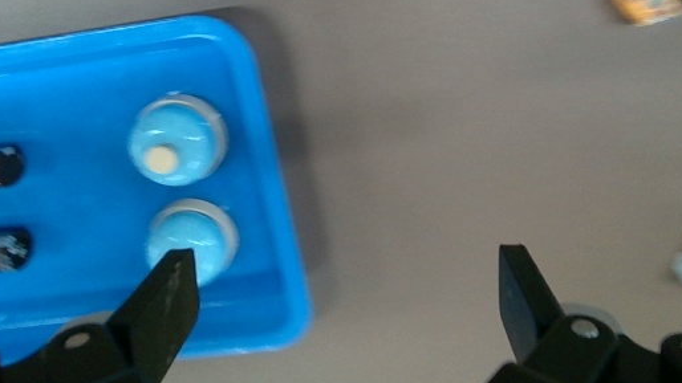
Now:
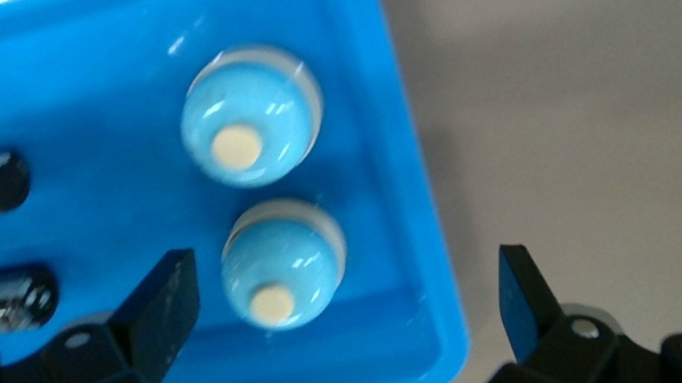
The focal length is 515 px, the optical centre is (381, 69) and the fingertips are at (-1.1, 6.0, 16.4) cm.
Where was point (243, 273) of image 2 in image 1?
[161, 246]
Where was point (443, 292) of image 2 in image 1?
[297, 278]
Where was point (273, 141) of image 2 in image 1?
[187, 159]
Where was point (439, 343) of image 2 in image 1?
[292, 313]
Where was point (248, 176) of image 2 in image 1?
[169, 179]
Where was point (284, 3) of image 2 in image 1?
[207, 70]
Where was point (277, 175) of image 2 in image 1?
[189, 181]
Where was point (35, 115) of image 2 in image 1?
[33, 124]
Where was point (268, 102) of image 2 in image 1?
[186, 134]
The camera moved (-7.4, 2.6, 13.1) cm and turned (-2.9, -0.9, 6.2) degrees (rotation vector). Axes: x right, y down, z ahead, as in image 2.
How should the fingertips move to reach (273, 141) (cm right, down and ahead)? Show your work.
Same point in image 1: (187, 159)
Lens distortion: small
Corrected for the turn = (187, 159) rotated by (2.9, 0.9, -6.2) degrees = (207, 152)
Parallax in x = 207 - 273 = -66 px
Pixels from centre = 207 - 381 = -174 px
Depth = (focal length · move right - pixels from centre · move ahead) / parallax = (515 · (-7.4) - (-174) · 13.1) / (-66) = (-3811 - (-2279.4)) / (-66) = -1531.6 / (-66) = 23.2 cm
Right of the camera = (x - centre x) · depth / focal length = (273 - 381) · 23.2 / 515 = -4.9 cm
Down from the camera = (y - centre y) · depth / focal length = (141 - 69) · 23.2 / 515 = 3.2 cm
Offset = (right, down, depth) - fingertips = (-4.9, 3.2, 23.2) - (-1.1, 6.0, 16.4) = (-3.8, -2.8, 6.8) cm
If I closed now, would that point be between the fingertips? no
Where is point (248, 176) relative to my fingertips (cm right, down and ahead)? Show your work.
Same point in image 1: (169, 179)
Lens distortion: small
Corrected for the turn = (169, 179) rotated by (2.9, 0.9, -6.2) degrees = (192, 173)
Parallax in x = 192 - 248 = -56 px
Pixels from centre = 192 - 381 = -189 px
Depth = (focal length · move right - pixels from centre · move ahead) / parallax = (515 · (-7.4) - (-189) · 13.1) / (-56) = (-3811 - (-2475.9)) / (-56) = -1335.1 / (-56) = 23.8 cm
Right of the camera = (x - centre x) · depth / focal length = (248 - 381) · 23.8 / 515 = -6.1 cm
Down from the camera = (y - centre y) · depth / focal length = (176 - 69) · 23.8 / 515 = 4.9 cm
Offset = (right, down, depth) - fingertips = (-6.1, 4.9, 23.8) - (-1.1, 6.0, 16.4) = (-5.0, -1.1, 7.4) cm
If I closed now, would that point be between the fingertips? no
